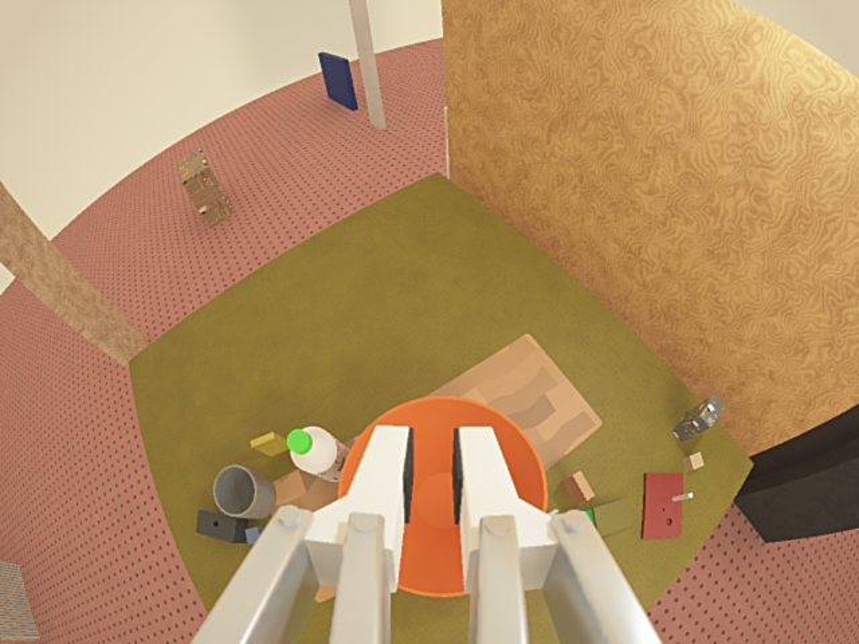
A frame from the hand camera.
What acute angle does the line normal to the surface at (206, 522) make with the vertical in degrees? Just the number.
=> 0
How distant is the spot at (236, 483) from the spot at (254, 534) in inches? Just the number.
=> 4
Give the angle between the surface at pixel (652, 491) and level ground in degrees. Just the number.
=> 2
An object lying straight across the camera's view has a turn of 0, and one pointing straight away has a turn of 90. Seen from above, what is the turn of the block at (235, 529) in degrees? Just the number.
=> 1
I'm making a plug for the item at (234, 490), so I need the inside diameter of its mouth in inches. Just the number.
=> 3
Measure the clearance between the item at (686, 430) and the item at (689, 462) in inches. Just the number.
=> 1
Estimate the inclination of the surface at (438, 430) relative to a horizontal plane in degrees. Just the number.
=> 60
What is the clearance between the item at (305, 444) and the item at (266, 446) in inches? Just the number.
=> 2
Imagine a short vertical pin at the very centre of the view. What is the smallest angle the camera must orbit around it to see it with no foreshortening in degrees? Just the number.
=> 58
